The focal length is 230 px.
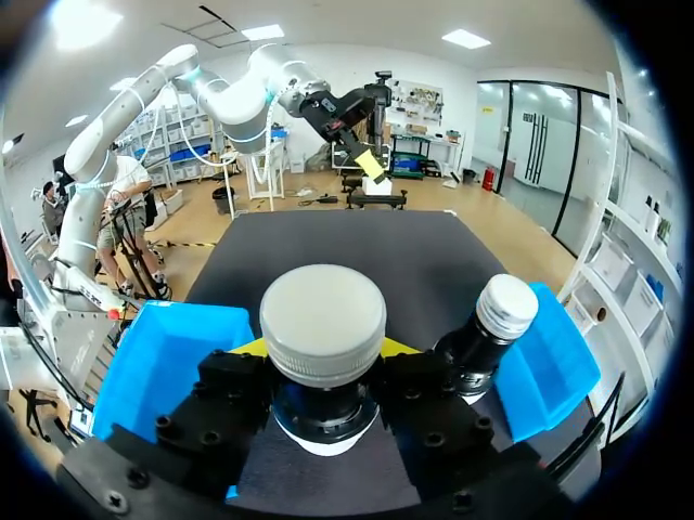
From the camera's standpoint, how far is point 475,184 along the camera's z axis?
3630 mm

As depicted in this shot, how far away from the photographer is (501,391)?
20.3 cm

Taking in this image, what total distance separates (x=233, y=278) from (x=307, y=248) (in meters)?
0.17

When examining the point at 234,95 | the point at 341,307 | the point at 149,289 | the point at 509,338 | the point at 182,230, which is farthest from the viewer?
the point at 182,230

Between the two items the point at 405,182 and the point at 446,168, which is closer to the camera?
the point at 405,182

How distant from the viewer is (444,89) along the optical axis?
3165 mm

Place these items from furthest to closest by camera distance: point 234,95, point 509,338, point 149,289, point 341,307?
1. point 149,289
2. point 234,95
3. point 509,338
4. point 341,307

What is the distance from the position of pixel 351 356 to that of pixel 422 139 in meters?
4.33

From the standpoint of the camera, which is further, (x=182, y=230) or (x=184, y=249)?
(x=182, y=230)

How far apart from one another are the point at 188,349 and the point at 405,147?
424.6 cm

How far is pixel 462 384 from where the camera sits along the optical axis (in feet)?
0.40

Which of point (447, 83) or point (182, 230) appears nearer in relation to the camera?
point (182, 230)

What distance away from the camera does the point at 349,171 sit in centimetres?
341.9

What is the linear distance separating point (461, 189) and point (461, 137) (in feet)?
4.46

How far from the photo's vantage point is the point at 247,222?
1.947 ft

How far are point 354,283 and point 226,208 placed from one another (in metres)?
2.57

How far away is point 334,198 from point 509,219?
243.2 centimetres

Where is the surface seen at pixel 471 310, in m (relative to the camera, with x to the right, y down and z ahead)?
(0.241, 0.101, 0.345)

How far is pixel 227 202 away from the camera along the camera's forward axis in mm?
2233

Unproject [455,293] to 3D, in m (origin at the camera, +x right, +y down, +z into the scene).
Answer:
(0.228, 0.074, 0.383)

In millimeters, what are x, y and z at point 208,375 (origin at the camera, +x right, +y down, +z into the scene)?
(-45, 44, 65)

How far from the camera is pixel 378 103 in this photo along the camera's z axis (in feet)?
6.37

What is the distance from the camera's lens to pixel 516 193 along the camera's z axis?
2.90m
